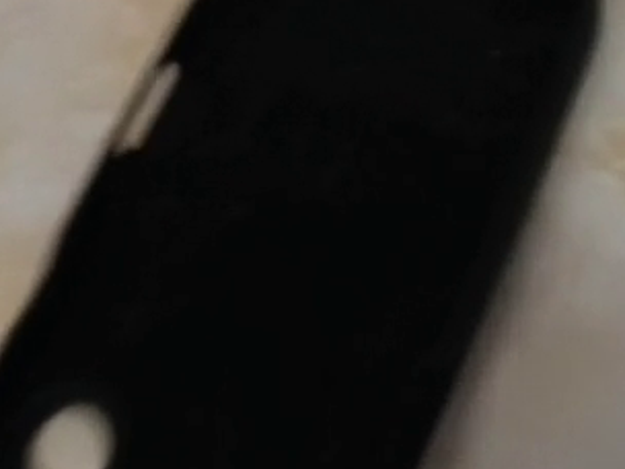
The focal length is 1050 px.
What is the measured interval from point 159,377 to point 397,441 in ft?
0.146

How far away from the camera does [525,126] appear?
0.176 m

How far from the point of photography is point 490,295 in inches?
6.55

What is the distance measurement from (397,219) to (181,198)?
0.135 ft

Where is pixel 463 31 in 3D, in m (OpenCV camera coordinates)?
(0.027, -0.037, 0.189)

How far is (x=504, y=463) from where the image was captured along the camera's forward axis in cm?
16.0

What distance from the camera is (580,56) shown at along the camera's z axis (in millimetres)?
178

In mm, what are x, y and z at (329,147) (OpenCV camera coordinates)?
(3, -16, 187)

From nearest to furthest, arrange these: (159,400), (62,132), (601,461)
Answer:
(601,461) → (159,400) → (62,132)

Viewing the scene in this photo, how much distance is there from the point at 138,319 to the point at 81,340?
0.012 meters

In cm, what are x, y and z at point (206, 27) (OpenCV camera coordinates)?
(-2.1, -4.1, 20.6)

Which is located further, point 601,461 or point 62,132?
point 62,132

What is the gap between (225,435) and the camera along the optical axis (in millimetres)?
170

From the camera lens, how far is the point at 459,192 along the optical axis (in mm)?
175

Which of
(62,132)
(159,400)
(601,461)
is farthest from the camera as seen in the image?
(62,132)

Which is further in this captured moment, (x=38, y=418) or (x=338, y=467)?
(x=38, y=418)

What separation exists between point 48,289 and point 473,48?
8.9cm

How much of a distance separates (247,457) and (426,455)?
29 millimetres

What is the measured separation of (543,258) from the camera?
17.3cm

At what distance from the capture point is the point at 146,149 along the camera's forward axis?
199 mm

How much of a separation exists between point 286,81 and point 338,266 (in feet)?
0.132

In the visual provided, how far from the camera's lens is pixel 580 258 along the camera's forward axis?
17.1 cm

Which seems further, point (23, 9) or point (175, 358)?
point (23, 9)
